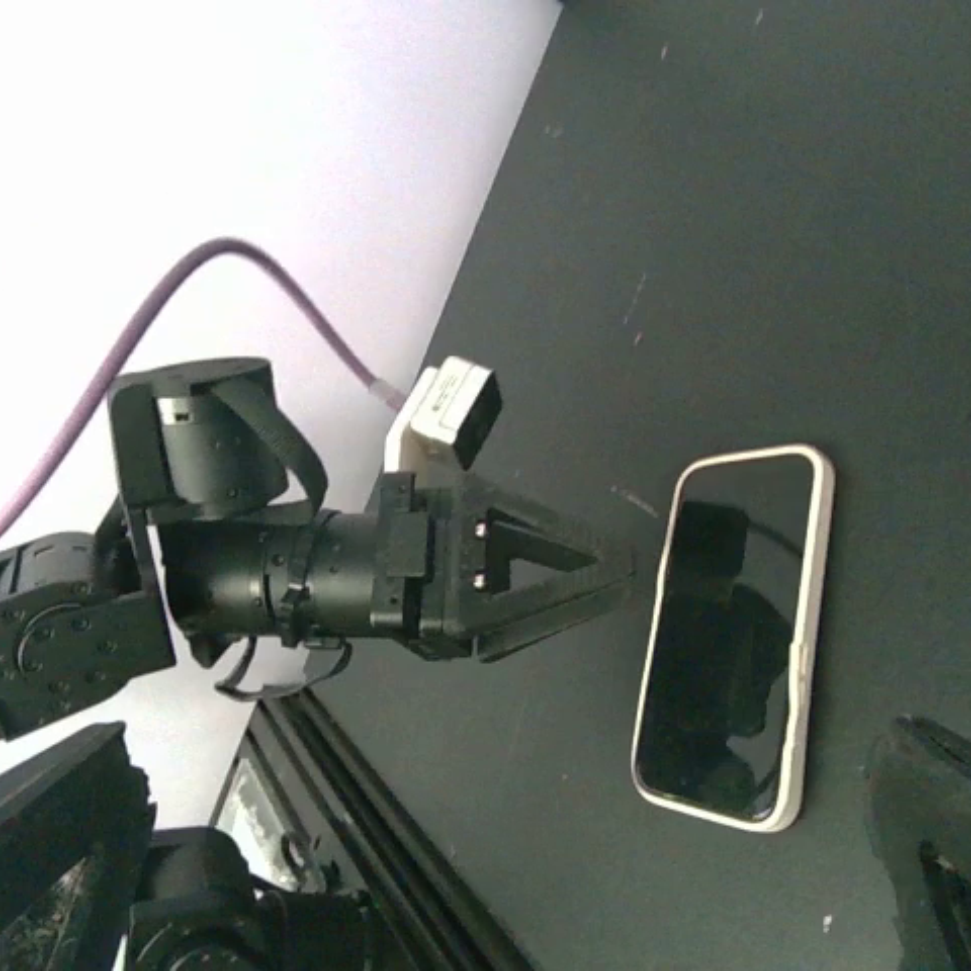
* **est. length of the phone:** 15.5 cm.
